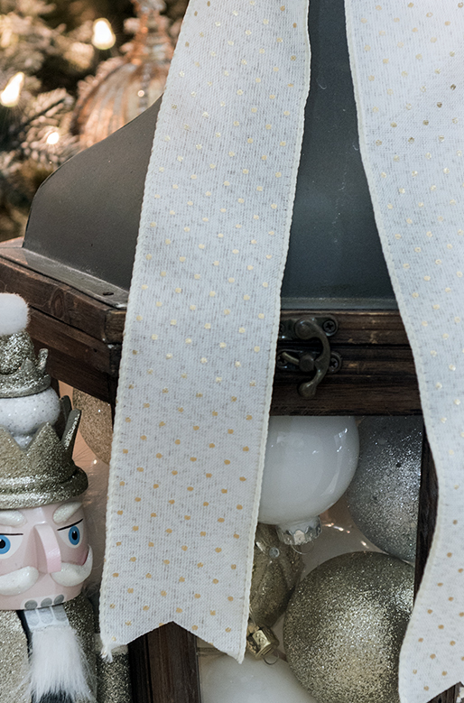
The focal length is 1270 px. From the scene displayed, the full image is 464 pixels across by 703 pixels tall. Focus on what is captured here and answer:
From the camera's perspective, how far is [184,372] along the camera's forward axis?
64cm

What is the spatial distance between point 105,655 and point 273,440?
172 mm

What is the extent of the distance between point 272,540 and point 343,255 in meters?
0.19

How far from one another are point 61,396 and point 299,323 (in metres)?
0.19

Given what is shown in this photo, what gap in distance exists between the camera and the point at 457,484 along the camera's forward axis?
65cm

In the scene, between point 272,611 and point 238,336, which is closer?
point 238,336

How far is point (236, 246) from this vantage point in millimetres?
642

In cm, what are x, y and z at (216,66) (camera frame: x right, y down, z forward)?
(-1, -15, 67)

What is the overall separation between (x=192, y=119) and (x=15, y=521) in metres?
0.24

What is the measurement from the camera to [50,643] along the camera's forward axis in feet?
2.40

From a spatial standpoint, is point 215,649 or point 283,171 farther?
point 215,649

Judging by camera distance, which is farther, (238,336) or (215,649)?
(215,649)

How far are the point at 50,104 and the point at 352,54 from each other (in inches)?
22.2

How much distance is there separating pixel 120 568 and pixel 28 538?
67 millimetres

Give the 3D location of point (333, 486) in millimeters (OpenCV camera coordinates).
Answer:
(57, 76, 716)

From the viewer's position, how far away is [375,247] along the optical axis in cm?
66

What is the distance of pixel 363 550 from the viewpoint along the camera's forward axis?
753 millimetres

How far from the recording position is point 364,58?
654 millimetres

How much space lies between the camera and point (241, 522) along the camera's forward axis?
2.18 feet

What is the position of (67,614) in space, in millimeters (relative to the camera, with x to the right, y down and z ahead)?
(-96, 153, 748)

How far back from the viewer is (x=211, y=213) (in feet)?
2.13
